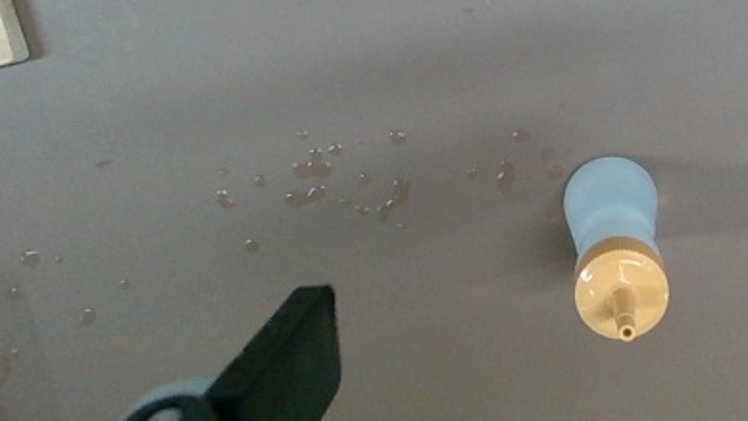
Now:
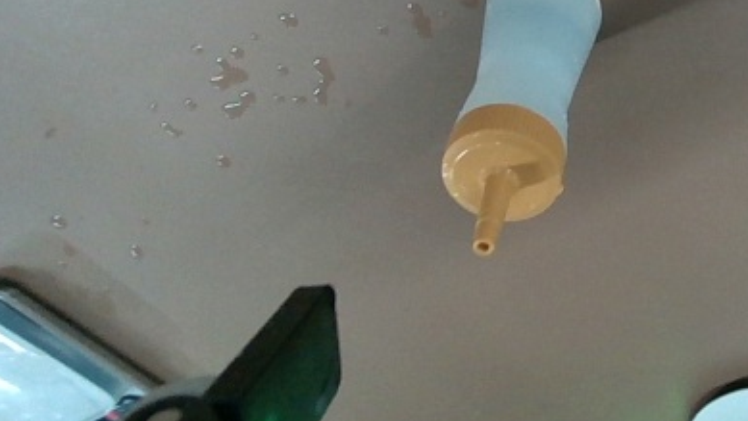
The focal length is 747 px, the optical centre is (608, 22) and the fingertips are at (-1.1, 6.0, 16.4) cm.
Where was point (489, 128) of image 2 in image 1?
[634, 250]
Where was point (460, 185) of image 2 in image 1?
[594, 288]
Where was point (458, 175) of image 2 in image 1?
[595, 280]
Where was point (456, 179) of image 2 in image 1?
[593, 282]
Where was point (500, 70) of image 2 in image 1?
[621, 219]
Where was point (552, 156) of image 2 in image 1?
[666, 289]
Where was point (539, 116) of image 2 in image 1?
[656, 256]
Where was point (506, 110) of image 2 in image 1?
[640, 244]
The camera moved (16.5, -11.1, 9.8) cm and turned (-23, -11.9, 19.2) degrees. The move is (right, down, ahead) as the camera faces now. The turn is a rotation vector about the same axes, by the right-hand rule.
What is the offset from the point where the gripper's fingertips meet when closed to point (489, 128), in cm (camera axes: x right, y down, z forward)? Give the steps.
Match in image 1: (634, 250)
Lens distortion: small
With the camera's turn undone = (634, 250) rotated by (23, 11.9, -19.2) degrees = (812, -98)
Parallax in x = 812 − 489 = 323 px
Pixels from centre = 812 − 608 = 204 px
Depth = (focal length × move right − pixels from centre × move ahead) / parallax = (747 × 16.5 − 204 × 9.8) / 323 = (12325.5 − 1999.2) / 323 = 10326.3 / 323 = 32.0 cm
Right of the camera = (x − centre x) × depth / focal length = (489 − 608) × 32.0 / 747 = -5.1 cm
Down from the camera = (y − centre y) × depth / focal length = (128 − 22) × 32.0 / 747 = 4.5 cm
Offset = (right, down, depth) − fingertips = (-5.1, 4.5, 32.0) − (-1.1, 6.0, 16.4) = (-4.0, -1.5, 15.6) cm
Between the fingers? no
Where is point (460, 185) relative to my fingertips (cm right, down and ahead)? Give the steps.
Match in image 1: (594, 288)
Lens distortion: small
With the camera's turn undone = (594, 288) rotated by (23, 11.9, -19.2) degrees = (783, -51)
Parallax in x = 783 − 460 = 323 px
Pixels from centre = 783 − 608 = 175 px
Depth = (focal length × move right − pixels from centre × move ahead) / parallax = (747 × 16.5 − 175 × 9.8) / 323 = (12325.5 − 1715) / 323 = 10610.5 / 323 = 32.8 cm
Right of the camera = (x − centre x) × depth / focal length = (460 − 608) × 32.8 / 747 = -6.5 cm
Down from the camera = (y − centre y) × depth / focal length = (185 − 22) × 32.8 / 747 = 7.2 cm
Offset = (right, down, depth) − fingertips = (-6.5, 7.2, 32.8) − (-1.1, 6.0, 16.4) = (-5.4, 1.2, 16.4) cm
Between the fingers? no
